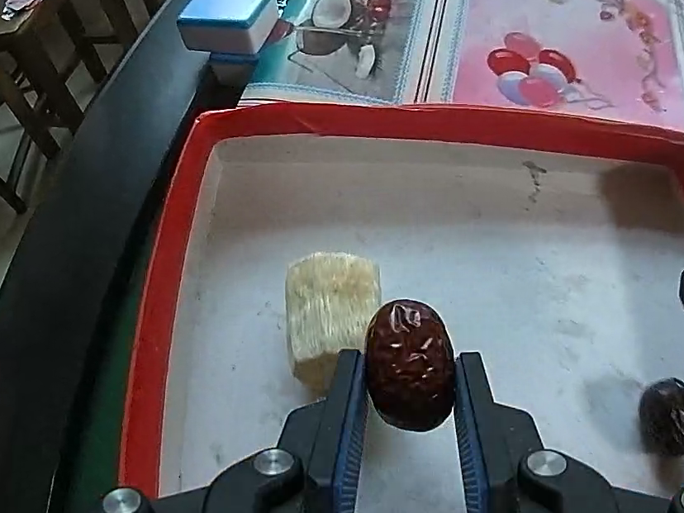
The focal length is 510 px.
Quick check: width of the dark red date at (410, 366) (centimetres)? 2.1 cm
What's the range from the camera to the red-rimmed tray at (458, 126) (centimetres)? 18.2 cm
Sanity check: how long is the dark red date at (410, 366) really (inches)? 1.3 in
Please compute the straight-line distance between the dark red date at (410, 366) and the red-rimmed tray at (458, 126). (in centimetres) 9.9 cm
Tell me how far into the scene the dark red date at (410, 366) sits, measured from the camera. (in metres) 0.113 m
